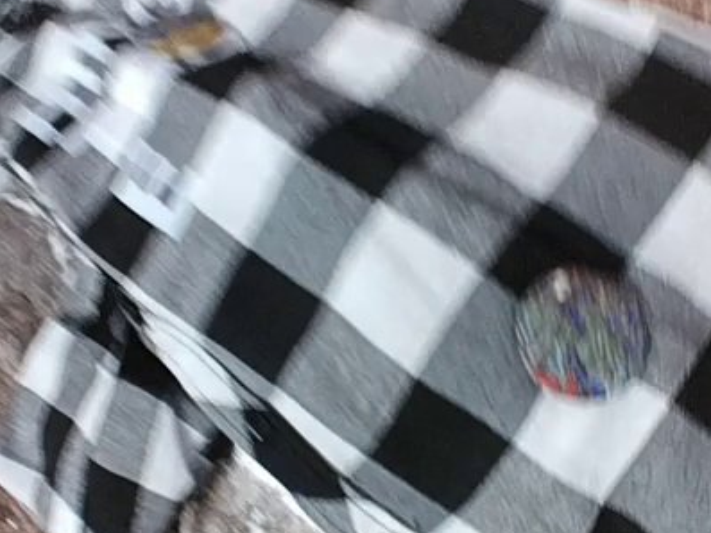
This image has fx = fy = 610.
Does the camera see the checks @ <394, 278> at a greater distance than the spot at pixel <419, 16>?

No

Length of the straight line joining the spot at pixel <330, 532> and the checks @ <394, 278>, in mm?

Around 99 millimetres

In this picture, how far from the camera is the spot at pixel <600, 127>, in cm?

Around 20.4 centimetres

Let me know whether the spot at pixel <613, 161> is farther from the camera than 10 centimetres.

Yes

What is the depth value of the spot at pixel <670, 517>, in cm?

Around 16.7 centimetres

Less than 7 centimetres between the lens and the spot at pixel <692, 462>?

No

